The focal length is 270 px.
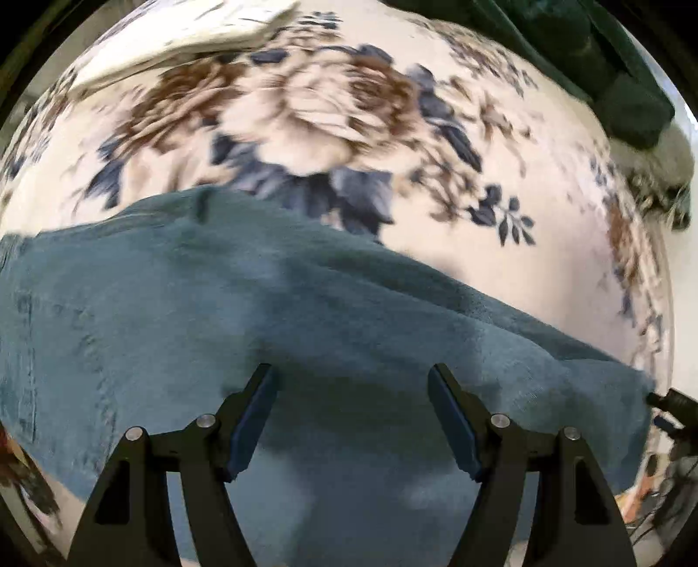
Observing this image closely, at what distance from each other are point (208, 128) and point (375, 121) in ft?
0.502

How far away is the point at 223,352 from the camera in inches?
4.84

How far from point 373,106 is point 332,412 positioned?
25.6 cm

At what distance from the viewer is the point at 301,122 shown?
0.196 metres

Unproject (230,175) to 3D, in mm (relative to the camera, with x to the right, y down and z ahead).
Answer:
(-95, -89, 175)

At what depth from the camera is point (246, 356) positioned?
0.124 m

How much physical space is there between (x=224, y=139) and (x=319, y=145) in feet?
0.276

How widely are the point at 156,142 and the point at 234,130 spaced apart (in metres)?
0.083

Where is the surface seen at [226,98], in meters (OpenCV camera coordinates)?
(-0.126, -0.189, 0.189)

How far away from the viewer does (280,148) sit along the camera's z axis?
188 mm

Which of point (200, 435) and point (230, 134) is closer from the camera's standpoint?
point (200, 435)

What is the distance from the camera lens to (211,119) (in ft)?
0.597

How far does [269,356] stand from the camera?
126 millimetres

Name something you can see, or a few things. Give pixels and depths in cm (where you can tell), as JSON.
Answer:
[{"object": "dark green garment", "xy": [601, 57]}, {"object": "blue jeans", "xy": [271, 305]}, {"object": "floral bedspread", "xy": [323, 114], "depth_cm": 20.1}, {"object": "cream pillow", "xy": [183, 39]}]

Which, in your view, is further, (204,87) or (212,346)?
(204,87)

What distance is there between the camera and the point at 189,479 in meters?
0.044

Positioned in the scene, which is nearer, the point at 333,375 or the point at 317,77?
the point at 333,375

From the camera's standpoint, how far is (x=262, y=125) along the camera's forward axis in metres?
0.190
